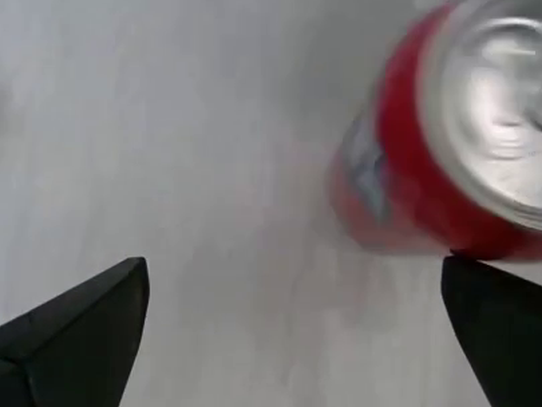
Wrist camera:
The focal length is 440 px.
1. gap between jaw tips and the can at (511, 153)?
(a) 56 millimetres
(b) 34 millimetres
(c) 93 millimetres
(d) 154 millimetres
a
